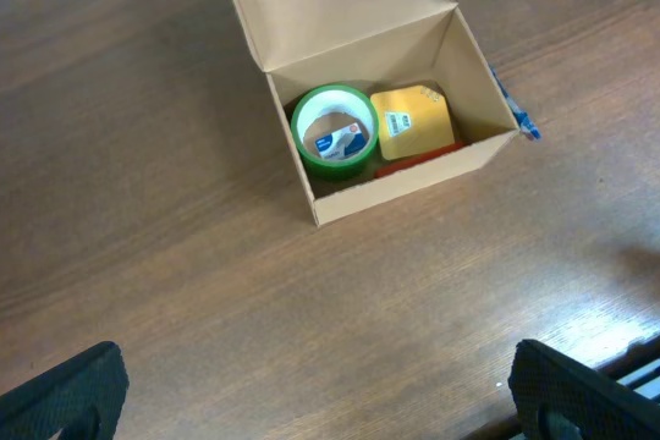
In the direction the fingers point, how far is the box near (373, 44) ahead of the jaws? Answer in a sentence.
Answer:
The forward distance from the fingertips along the tool axis to the box is 343 millimetres.
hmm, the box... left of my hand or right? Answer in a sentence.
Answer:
Compared with the jaws, the box is off to the right.
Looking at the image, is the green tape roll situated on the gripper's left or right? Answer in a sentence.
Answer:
From the hand's current position, the green tape roll is to the right.
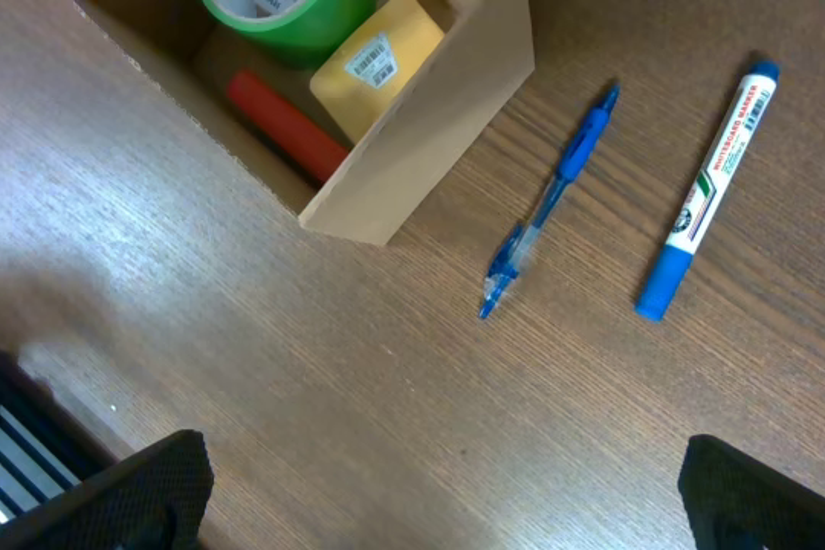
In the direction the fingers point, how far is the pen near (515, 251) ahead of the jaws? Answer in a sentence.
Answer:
The forward distance from the fingertips along the tool axis to the pen near (515, 251) is 182 millimetres.
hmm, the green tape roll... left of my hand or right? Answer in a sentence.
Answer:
Compared with the jaws, the green tape roll is off to the left.
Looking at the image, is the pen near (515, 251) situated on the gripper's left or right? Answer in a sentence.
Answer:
From the hand's current position, the pen near (515, 251) is to the right.
